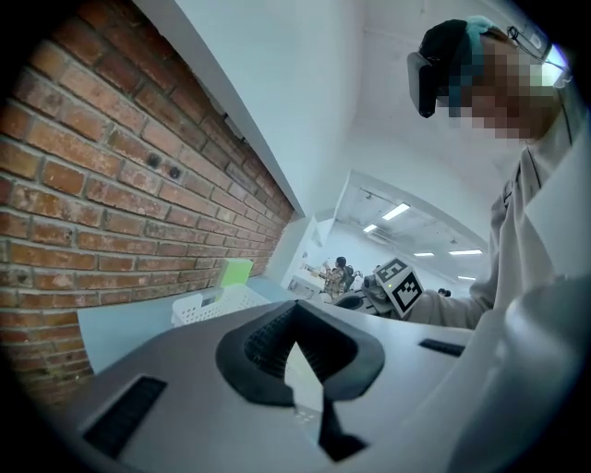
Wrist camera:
the point at x=279, y=218 observed depth: 1117 millimeters
farther object (the point at x=255, y=220 | the point at x=379, y=174): the point at x=379, y=174
the point at x=385, y=186 depth from viewpoint: 1372 millimeters
the point at x=360, y=264 z-depth: 5279 millimeters
distance the point at x=379, y=174 to the point at x=279, y=218: 1195 millimeters
